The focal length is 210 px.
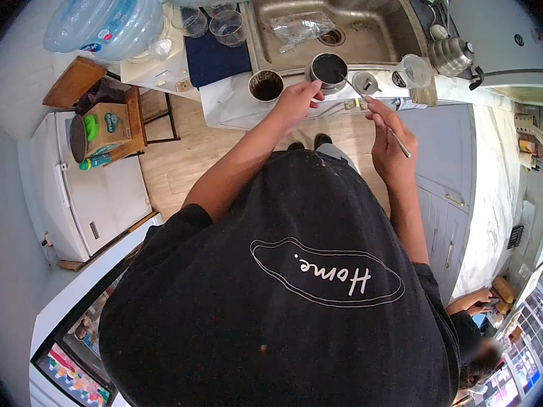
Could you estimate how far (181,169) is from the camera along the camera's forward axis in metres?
1.44

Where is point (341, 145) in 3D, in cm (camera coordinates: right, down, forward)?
(48.4, -40.3, 135.1)

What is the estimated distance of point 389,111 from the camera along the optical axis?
236 millimetres

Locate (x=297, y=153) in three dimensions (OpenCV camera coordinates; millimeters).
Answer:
(48, -94, 383)

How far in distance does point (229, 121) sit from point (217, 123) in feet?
0.12

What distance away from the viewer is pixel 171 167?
4.764 ft

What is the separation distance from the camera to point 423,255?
30.2cm

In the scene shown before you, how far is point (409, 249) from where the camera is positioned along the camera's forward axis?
296mm

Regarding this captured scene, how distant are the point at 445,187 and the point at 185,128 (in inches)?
64.54

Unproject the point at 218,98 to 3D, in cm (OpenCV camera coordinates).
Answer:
(-14.4, -28.5, 50.4)

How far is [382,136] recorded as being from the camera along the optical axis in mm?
260

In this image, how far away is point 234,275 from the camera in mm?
276

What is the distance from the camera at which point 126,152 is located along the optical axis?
101.4 cm

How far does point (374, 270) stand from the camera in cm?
18.1

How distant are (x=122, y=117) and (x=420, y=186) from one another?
1676mm

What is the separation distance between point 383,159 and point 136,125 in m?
1.15

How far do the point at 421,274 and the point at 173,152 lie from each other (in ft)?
5.27
